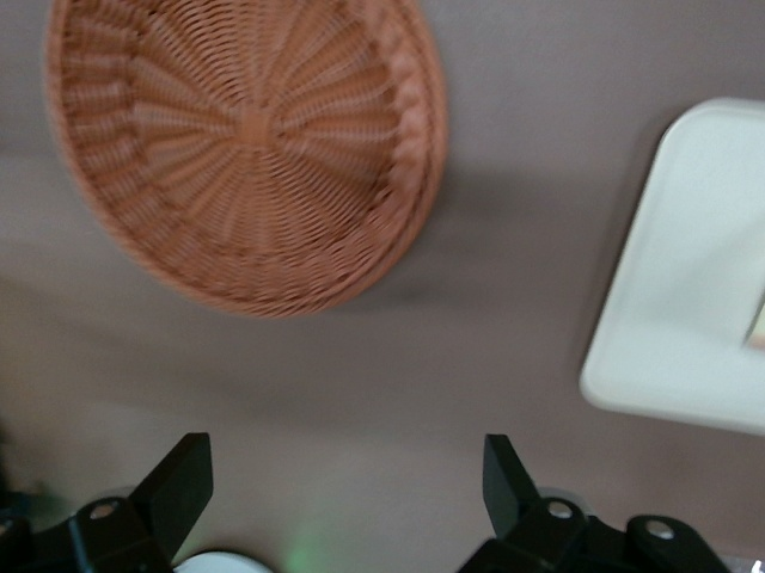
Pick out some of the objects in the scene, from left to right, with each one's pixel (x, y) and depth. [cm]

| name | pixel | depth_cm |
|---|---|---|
| brown wicker basket | [274, 158] | 38.3 |
| white plastic tray | [685, 297] | 39.1 |

